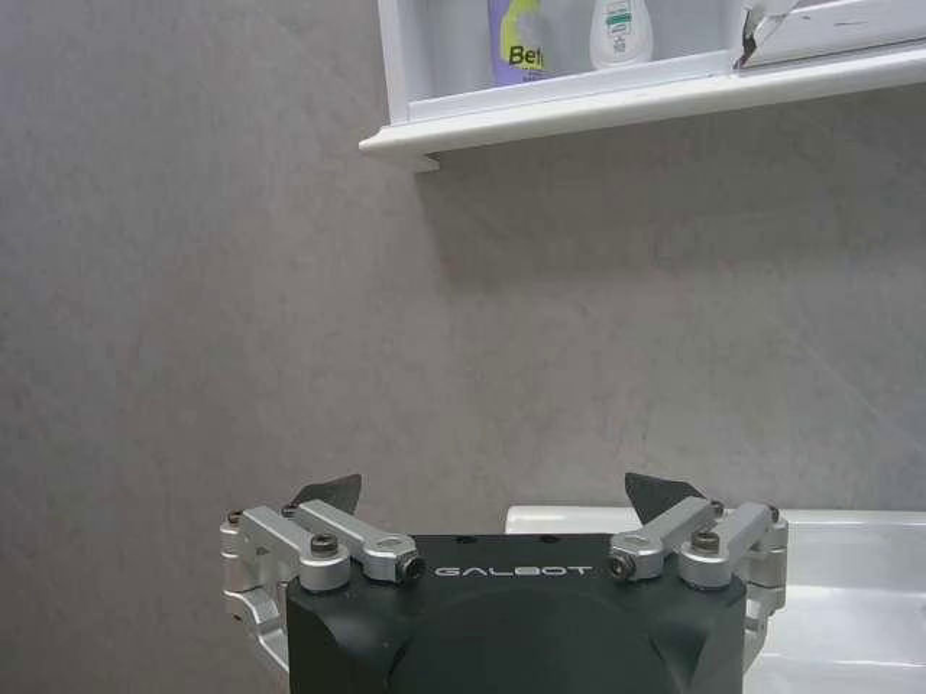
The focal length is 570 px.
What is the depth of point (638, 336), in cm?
56.0
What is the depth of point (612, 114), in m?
0.424
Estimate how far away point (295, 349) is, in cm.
66.0
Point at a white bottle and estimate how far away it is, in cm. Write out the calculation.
Position in the image: (622, 25)
Edges: (591, 34), (653, 34)
Span in pixels = 653 - 591 = 62 px
Actual span ≈ 4.8 cm
Depth = focal length * actual span / span in pixels = 570 * 4.8 / 62 = 44.1 cm
